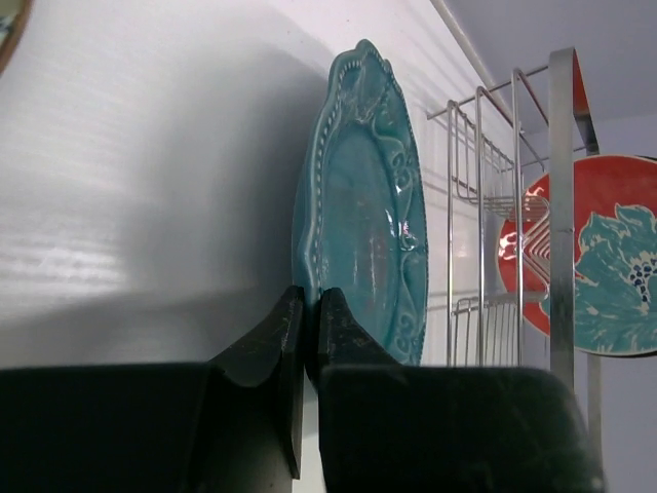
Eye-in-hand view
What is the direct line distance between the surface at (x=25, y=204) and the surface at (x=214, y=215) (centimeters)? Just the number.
6
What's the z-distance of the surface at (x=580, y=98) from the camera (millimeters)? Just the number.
331
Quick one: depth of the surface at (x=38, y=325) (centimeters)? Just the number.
11
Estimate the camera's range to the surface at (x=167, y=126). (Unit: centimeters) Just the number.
15
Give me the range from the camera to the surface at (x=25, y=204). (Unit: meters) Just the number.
0.11
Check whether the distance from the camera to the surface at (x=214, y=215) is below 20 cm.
Yep.
